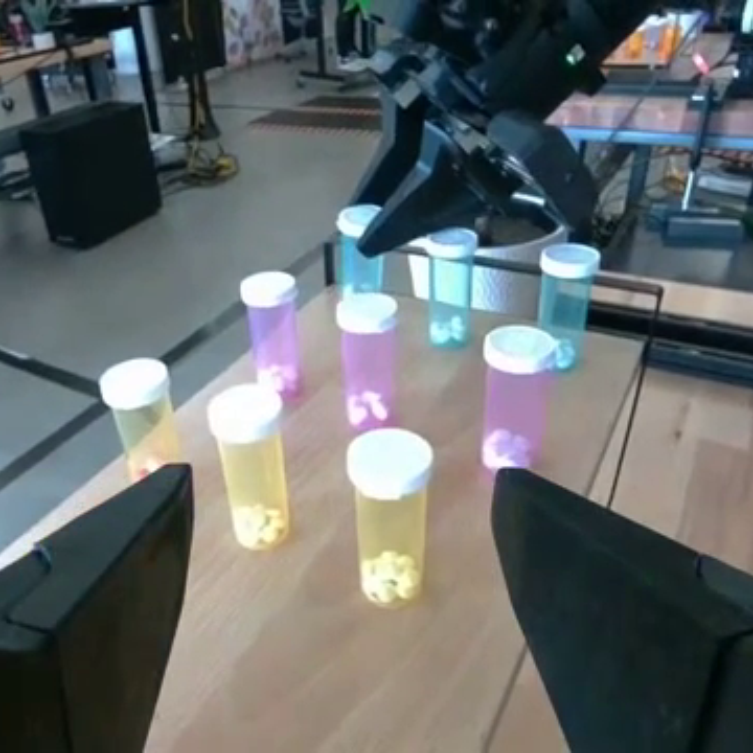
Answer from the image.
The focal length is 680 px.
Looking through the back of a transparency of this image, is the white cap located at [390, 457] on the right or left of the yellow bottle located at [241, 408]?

left

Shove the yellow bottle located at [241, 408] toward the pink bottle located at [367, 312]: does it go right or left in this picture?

right

